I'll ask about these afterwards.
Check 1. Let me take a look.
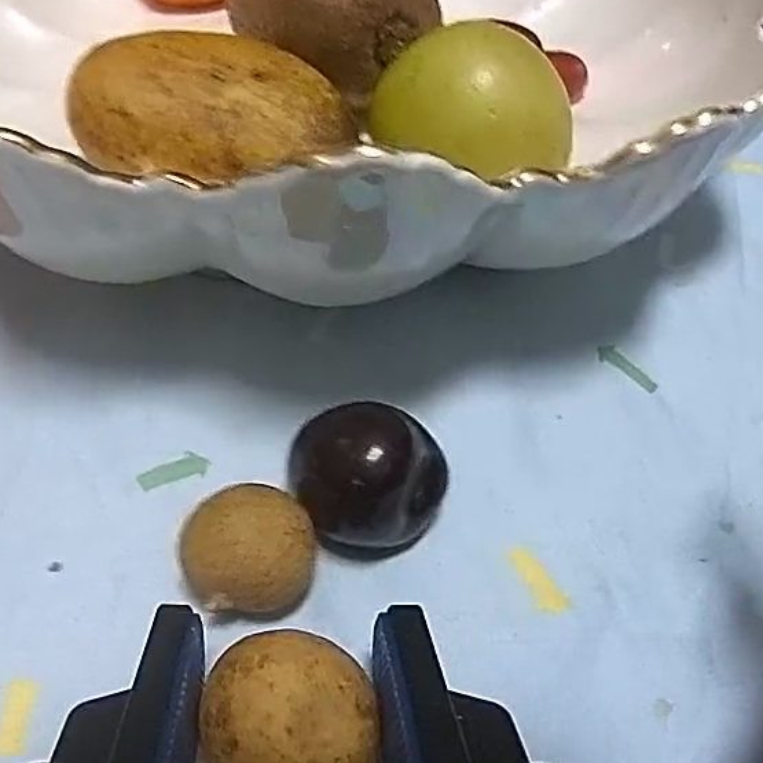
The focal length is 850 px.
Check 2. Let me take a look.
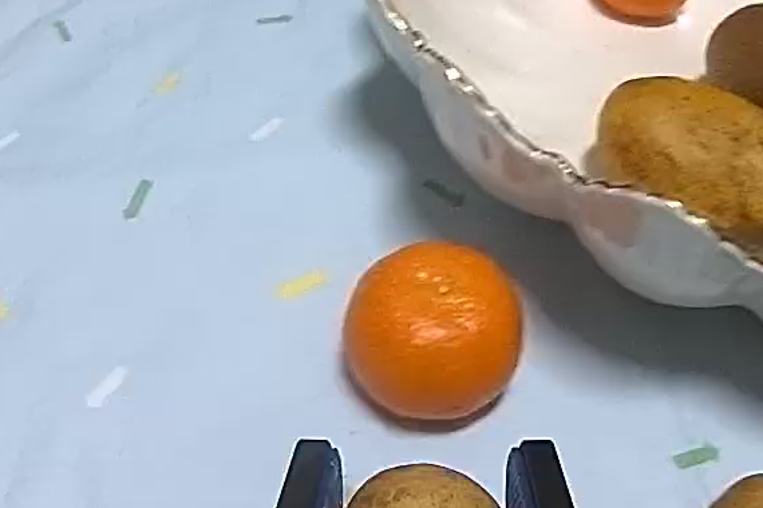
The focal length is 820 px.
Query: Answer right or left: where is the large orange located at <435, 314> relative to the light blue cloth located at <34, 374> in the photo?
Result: right
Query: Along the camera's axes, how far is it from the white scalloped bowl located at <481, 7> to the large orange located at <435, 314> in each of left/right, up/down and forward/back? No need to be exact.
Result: 1 inch left, 4 inches down and 5 inches back
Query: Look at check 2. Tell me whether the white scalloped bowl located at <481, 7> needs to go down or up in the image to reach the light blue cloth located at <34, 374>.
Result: down
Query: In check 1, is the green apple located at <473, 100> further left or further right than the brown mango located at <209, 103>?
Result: right
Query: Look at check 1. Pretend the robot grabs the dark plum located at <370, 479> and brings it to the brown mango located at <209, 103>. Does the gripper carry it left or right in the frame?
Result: left
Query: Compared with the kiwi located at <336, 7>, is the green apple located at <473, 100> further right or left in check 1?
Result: right
